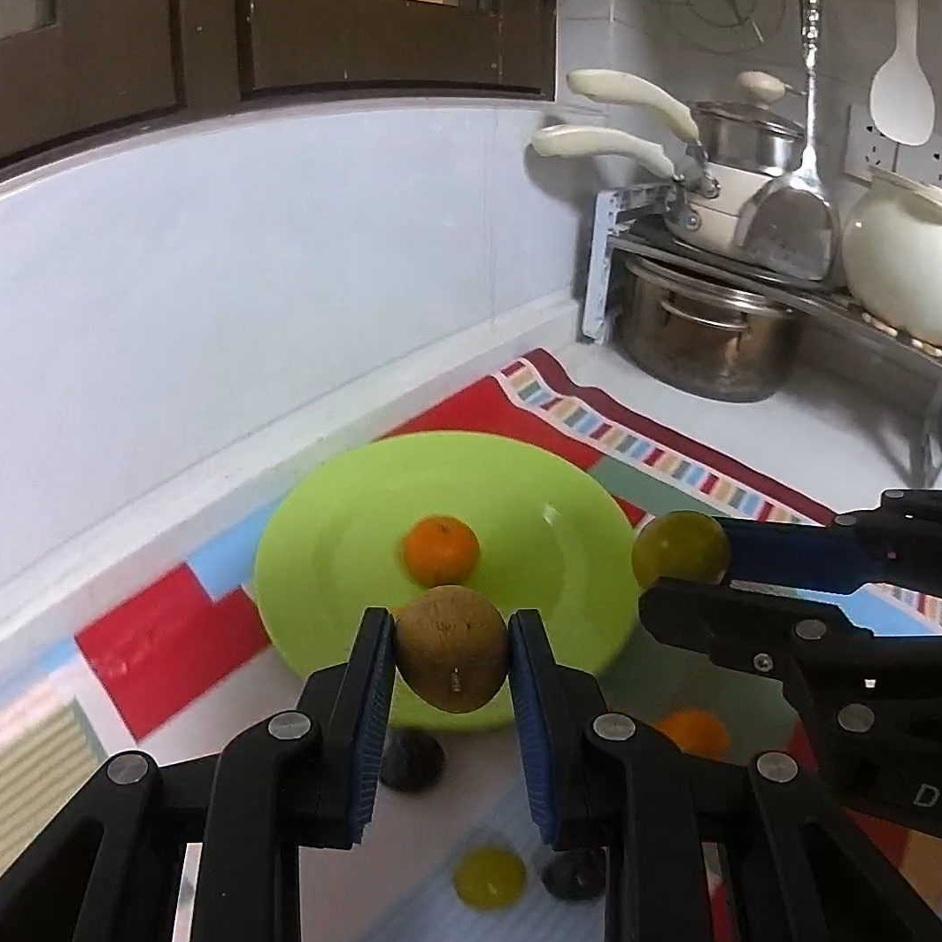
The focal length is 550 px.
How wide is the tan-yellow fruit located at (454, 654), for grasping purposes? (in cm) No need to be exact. 2
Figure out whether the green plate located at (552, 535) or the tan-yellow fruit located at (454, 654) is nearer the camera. tan-yellow fruit
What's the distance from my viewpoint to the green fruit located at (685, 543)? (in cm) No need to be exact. 14
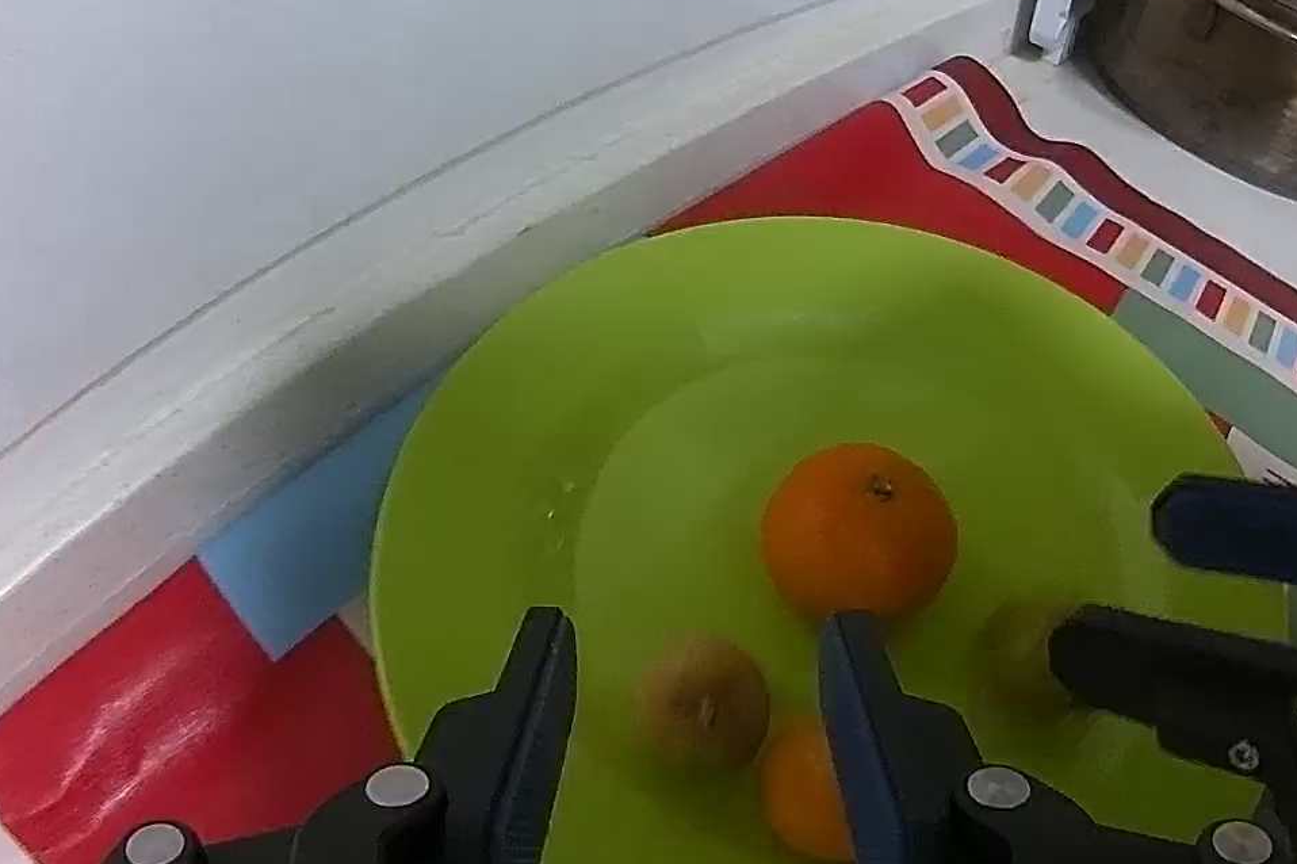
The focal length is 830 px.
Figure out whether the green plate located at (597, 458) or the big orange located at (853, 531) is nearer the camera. big orange
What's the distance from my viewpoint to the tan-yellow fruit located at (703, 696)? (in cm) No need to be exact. 15
